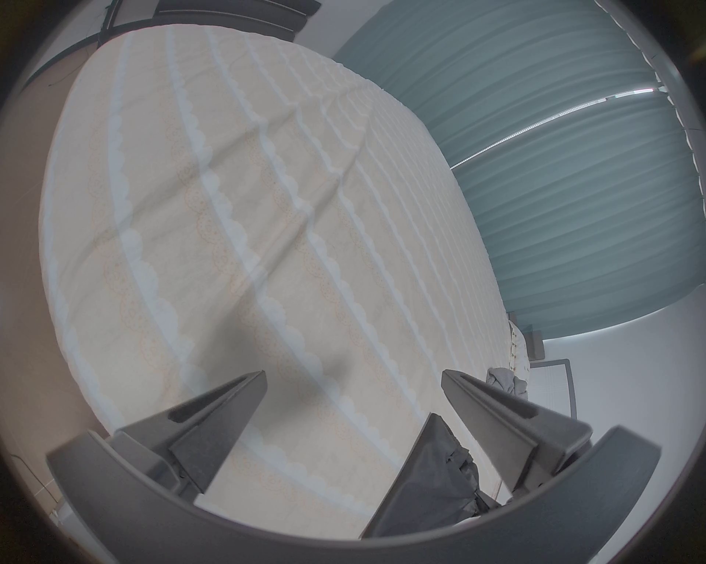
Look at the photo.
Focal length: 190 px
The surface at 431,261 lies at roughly 37.2 cm from the camera.
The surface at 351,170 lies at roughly 26.2 cm from the camera.
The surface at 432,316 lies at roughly 31.9 cm from the camera.
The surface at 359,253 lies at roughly 23.1 cm from the camera.
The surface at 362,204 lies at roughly 25.8 cm from the camera.
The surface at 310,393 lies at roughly 14.9 cm from the camera.
